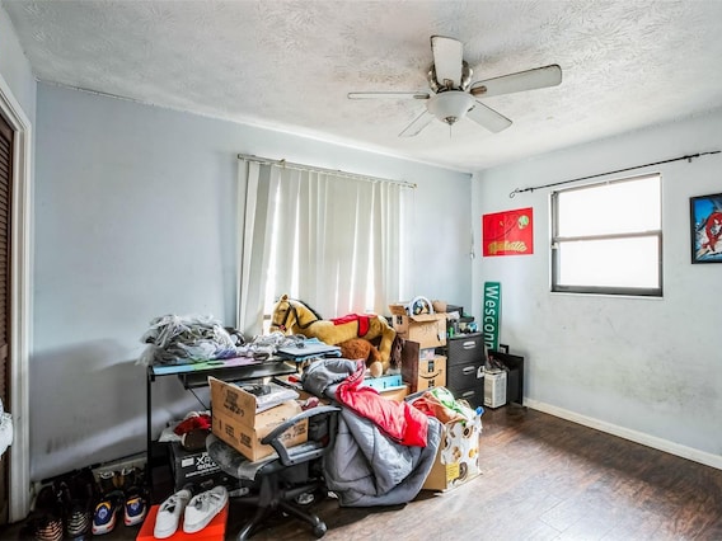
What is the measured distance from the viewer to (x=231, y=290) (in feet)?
9.19

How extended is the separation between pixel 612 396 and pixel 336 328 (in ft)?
7.53

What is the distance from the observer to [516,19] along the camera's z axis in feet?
5.24

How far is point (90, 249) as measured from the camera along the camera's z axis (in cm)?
238

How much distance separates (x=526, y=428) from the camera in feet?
10.1

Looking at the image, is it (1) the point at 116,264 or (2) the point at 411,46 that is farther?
(1) the point at 116,264

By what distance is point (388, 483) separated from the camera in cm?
199

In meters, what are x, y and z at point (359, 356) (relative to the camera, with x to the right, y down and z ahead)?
(-0.01, 0.65, 2.87)

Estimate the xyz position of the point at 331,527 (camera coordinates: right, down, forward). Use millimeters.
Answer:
(-146, 1294, 1913)

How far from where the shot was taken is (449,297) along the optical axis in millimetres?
3992

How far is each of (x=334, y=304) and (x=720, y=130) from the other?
2.98 metres

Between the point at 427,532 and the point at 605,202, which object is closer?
the point at 427,532

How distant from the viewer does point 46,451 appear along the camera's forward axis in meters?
2.27

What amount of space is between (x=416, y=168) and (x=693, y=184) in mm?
2195

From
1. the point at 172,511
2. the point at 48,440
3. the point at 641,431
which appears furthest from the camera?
the point at 641,431

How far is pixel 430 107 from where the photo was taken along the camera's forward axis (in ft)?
6.22

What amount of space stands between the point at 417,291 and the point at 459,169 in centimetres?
142

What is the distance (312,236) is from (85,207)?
1455 millimetres

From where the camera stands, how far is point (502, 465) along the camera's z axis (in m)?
2.48

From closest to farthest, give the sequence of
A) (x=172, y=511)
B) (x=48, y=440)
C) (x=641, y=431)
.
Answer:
1. (x=172, y=511)
2. (x=48, y=440)
3. (x=641, y=431)

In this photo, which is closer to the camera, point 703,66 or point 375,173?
point 703,66

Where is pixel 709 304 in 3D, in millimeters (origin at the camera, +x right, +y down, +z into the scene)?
(2375, 230, 2470)

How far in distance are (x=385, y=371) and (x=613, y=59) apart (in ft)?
8.18
